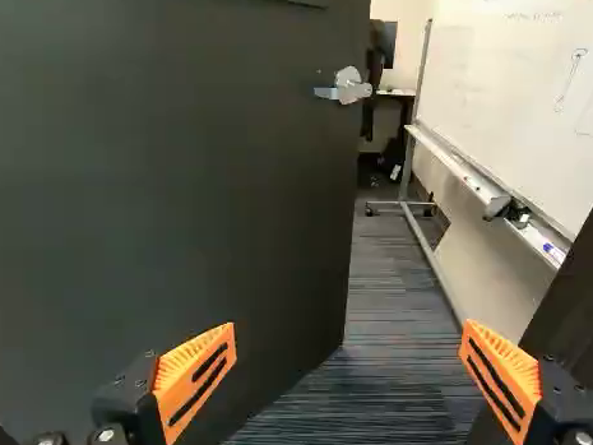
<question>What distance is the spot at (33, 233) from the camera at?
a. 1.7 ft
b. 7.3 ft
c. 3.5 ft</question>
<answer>a. 1.7 ft</answer>
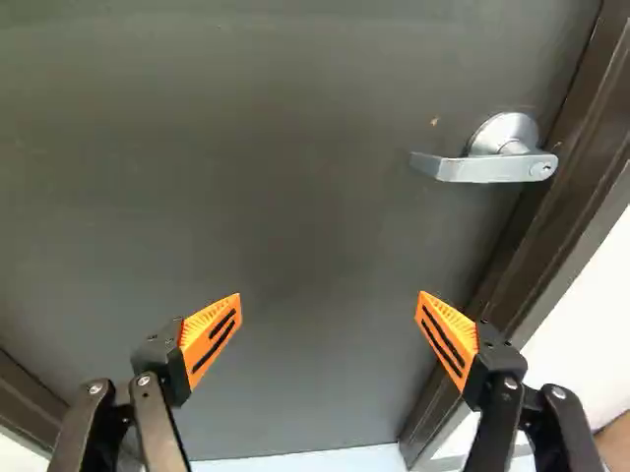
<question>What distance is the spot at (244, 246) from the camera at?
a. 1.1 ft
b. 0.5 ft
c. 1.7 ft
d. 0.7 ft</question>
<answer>a. 1.1 ft</answer>
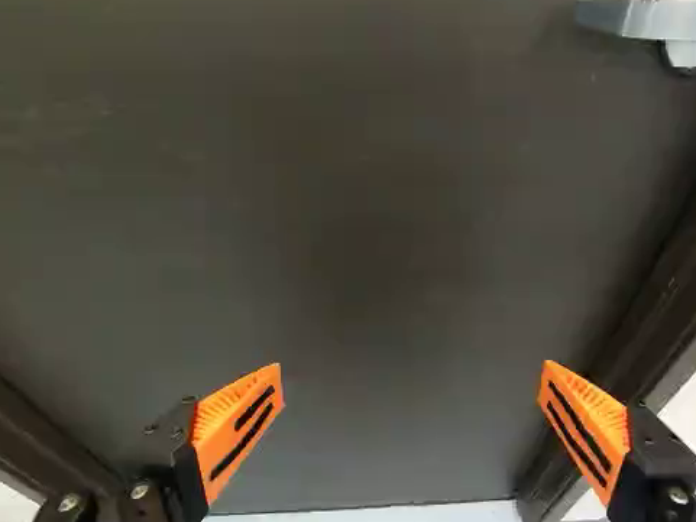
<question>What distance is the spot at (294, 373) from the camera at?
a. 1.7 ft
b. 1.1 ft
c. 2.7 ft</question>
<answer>a. 1.7 ft</answer>
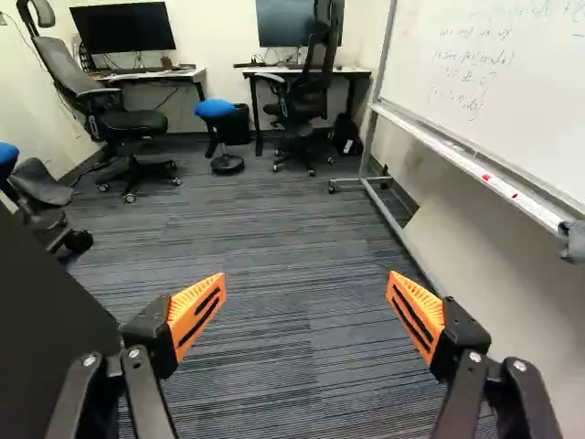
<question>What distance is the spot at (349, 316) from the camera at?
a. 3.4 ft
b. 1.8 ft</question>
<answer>a. 3.4 ft</answer>
